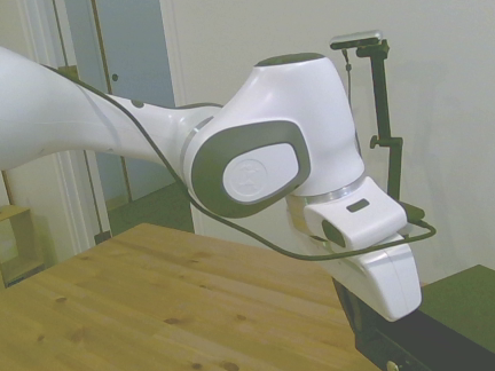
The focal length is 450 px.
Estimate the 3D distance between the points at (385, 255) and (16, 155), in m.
0.328
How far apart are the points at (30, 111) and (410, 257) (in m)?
0.349
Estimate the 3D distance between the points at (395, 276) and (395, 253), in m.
0.020
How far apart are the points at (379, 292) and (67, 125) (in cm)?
32.6
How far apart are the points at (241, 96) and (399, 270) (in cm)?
21.2
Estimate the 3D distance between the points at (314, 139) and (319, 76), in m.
0.056
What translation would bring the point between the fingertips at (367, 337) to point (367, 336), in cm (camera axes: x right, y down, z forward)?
-0.5, -0.6, -1.4
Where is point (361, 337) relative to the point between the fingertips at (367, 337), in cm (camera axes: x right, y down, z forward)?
-1.1, -0.5, -1.4
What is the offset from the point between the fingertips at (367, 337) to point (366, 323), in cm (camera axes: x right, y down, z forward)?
-0.9, -2.4, -2.4
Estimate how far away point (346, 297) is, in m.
0.515
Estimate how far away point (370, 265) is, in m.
0.399
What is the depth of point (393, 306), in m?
0.405
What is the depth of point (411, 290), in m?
0.408
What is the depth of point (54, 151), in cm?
43.1
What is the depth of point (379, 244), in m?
0.409
